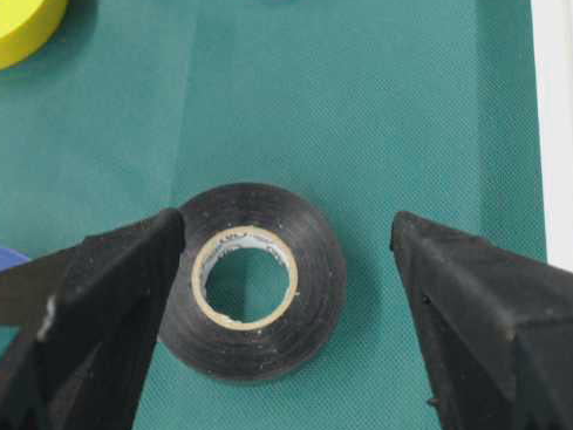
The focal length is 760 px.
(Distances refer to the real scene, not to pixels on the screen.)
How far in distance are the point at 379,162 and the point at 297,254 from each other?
0.184 feet

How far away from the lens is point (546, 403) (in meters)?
0.083

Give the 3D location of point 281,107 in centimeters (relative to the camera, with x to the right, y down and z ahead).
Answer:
(-0.2, -4.3, 30.6)

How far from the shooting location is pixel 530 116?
30.1cm

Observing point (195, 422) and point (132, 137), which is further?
point (132, 137)

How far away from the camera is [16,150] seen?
30.3cm

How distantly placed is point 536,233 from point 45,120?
0.648 ft

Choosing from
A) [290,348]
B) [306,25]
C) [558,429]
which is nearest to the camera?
[558,429]

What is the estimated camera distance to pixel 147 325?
0.437ft

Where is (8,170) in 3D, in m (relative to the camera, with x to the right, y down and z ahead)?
(-0.109, -0.017, 0.300)

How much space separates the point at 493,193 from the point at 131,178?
0.140 m

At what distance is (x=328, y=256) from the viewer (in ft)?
0.875

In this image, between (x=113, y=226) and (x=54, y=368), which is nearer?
(x=54, y=368)

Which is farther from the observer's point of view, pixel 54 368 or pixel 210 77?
pixel 210 77

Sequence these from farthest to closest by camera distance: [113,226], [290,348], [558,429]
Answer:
[113,226]
[290,348]
[558,429]

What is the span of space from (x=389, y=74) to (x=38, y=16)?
143mm

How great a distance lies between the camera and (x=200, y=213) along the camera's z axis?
0.894 ft

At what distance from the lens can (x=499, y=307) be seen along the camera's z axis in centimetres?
9.7

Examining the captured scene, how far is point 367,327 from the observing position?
276mm

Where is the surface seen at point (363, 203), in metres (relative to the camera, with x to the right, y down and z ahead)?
(0.030, -0.005, 0.292)

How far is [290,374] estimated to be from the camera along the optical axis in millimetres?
263

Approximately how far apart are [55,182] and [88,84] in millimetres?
44

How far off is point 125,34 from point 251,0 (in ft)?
0.180
